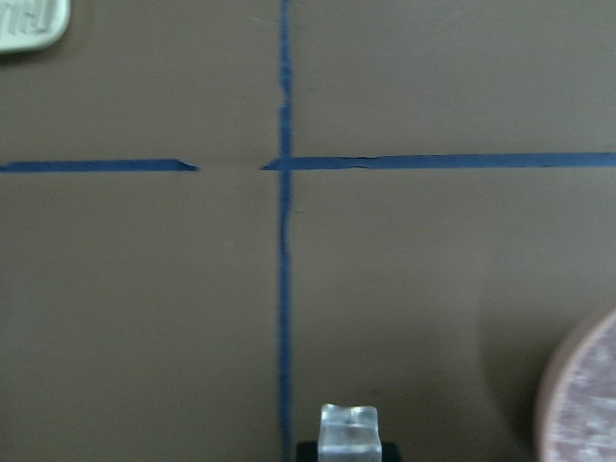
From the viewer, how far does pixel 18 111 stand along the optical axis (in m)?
0.399

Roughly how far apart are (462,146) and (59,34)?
354mm

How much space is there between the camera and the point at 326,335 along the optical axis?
1.116 feet

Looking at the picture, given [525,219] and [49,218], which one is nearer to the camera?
[525,219]

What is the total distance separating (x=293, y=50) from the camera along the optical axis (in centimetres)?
35.3

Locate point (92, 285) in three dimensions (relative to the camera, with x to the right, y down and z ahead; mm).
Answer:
(-184, 48, 379)

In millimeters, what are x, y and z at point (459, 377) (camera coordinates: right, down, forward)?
(108, 107, 321)

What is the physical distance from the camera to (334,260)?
341 millimetres

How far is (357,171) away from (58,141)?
0.867 feet

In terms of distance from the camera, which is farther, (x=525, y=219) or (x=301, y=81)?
(x=301, y=81)

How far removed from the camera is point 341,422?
14.7 cm

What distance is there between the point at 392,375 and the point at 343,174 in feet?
0.509

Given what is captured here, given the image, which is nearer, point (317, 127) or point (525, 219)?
point (525, 219)

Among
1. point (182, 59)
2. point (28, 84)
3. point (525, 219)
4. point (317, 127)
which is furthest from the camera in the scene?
point (28, 84)

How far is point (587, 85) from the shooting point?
0.312m

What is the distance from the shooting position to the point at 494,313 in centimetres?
31.8

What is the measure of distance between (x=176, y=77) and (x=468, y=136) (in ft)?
0.783

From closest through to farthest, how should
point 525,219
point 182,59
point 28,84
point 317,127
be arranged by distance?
point 525,219
point 317,127
point 182,59
point 28,84

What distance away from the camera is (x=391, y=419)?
12.93 inches

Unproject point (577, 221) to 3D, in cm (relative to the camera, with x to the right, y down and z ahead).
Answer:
(18.7, -0.5, 31.0)

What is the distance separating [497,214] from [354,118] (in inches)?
4.98

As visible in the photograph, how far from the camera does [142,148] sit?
37.5 centimetres

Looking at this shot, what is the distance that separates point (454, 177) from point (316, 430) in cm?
21.7
